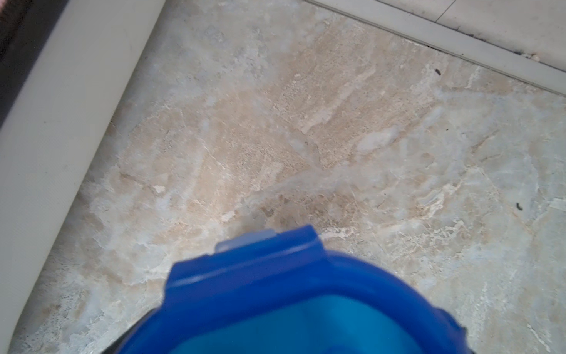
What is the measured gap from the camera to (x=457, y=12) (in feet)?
0.736

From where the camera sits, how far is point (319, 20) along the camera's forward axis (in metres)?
0.211

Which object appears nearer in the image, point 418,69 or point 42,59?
point 42,59

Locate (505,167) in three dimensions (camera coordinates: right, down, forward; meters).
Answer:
(0.186, -0.007, 0.217)

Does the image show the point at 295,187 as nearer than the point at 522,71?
Yes

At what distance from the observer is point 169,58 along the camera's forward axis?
0.654ft

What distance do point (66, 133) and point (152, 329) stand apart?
118mm

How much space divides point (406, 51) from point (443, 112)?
0.057m

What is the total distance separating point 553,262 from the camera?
0.215 metres

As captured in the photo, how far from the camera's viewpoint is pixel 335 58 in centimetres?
21.0

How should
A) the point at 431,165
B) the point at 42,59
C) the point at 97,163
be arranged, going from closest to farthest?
the point at 42,59
the point at 97,163
the point at 431,165

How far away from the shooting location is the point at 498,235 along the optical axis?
21.3 cm

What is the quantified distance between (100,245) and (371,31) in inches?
10.26

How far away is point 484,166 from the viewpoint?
215mm

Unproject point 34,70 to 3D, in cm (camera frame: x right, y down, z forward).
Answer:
(-9.7, -3.9, 10.0)

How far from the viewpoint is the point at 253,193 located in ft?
0.650

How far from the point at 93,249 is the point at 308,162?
168 millimetres

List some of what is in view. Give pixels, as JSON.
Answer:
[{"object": "blue cap", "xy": [285, 302]}]
